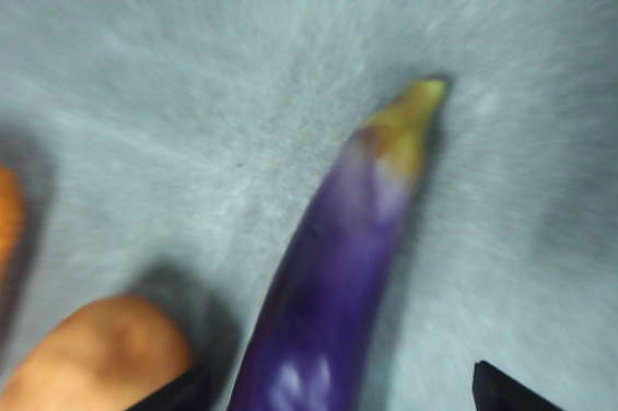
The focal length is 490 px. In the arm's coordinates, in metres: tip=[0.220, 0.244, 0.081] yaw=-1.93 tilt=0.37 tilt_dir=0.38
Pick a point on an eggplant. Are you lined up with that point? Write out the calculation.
Eggplant: pixel (327, 329)
Going straight down, the gripper lands at: (365, 351)
Gap right in the picture: about -0.010 m
Gap up in the picture: about 0.007 m
Picture right, in the arm's axes = (cos(yaw), sin(yaw)) = (cos(-1.93), sin(-1.93)) = (-0.352, -0.936)
Picture up, in the arm's axes = (-sin(yaw), cos(yaw)) = (0.936, -0.352)
Move = gap right * picture right + gap up * picture up = -0.010 * (-0.352, -0.936) + 0.007 * (0.936, -0.352) = (0.010, 0.007) m
Target = tip + move = (0.220, 0.244) + (0.010, 0.007) = (0.230, 0.251) m
Length of the move = sqrt(0.010^2 + 0.007^2) = 0.012 m
Lined up (within 0.02 m)? 0.012 < 0.02, so yes
